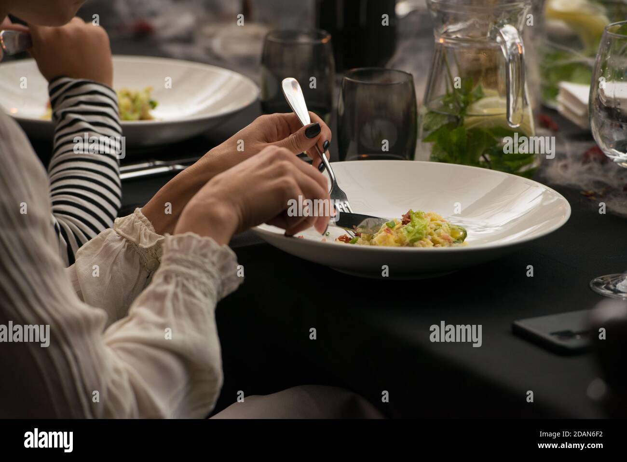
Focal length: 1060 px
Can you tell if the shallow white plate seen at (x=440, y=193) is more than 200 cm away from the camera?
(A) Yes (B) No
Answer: (B) No
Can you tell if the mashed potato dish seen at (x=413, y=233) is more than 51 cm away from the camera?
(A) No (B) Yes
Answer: (B) Yes
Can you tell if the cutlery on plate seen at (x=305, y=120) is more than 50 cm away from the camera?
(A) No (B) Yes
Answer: (B) Yes
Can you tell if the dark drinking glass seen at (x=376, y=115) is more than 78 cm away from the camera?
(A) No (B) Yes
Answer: (B) Yes
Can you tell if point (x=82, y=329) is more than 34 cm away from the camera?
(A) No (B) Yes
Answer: (B) Yes
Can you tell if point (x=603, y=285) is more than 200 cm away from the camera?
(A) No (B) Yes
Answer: (A) No
